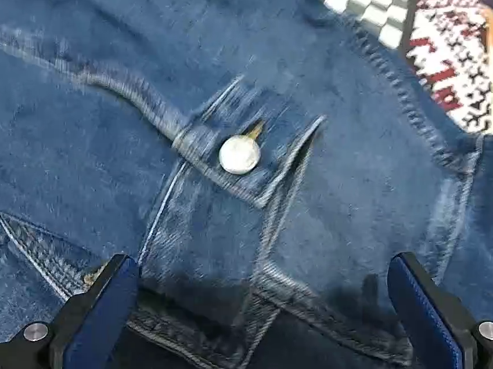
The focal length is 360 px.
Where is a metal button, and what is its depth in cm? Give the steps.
Position in the image: (240, 153)
Endpoints: (219, 155), (259, 155)
Span in pixels = 259 - 219 = 40 px
True span ~ 1.7 cm
Depth = focal length * true span / span in pixels = 360 * 1.7 / 40 = 15.3 cm
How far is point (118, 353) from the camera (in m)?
0.118
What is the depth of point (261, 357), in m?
0.128
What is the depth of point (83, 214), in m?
0.141
